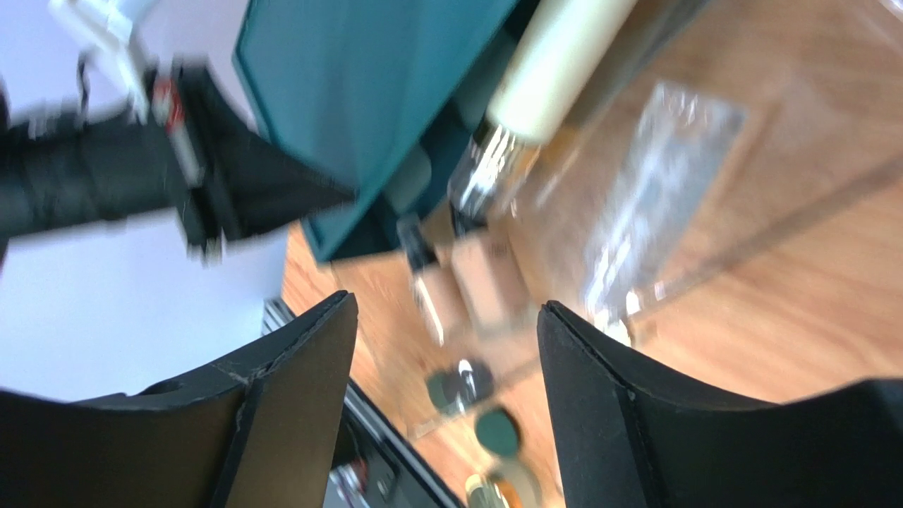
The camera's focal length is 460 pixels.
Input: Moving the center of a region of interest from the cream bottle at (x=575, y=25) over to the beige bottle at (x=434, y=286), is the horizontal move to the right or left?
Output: Left
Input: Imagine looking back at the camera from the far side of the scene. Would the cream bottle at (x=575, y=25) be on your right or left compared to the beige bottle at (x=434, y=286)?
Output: Left
